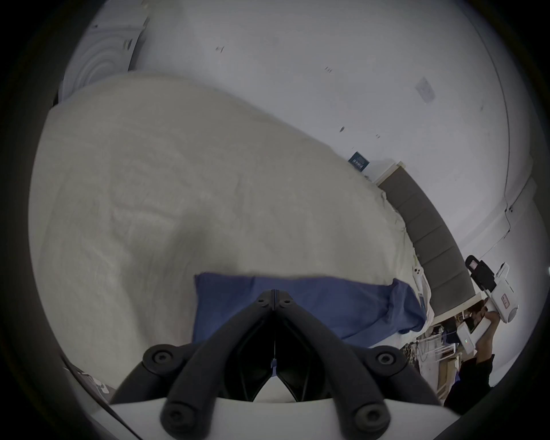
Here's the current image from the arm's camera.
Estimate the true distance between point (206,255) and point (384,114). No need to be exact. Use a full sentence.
The distance from point (206,255) to point (384,114) is 136 centimetres.
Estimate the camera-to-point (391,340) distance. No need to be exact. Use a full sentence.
From the lens, point (391,340) is about 30 centimetres away.
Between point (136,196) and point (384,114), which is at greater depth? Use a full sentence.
Of the two, point (136,196) and point (384,114), the farther is point (384,114).
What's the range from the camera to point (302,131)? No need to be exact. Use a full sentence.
The z-distance from the camera to point (302,131) is 100 centimetres.
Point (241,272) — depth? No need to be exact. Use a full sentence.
Point (241,272) has a depth from the camera of 22 centimetres.
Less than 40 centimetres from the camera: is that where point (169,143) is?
yes
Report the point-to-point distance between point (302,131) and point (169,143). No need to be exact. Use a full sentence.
Going straight from point (302,131) to point (169,143) covers 95 centimetres.
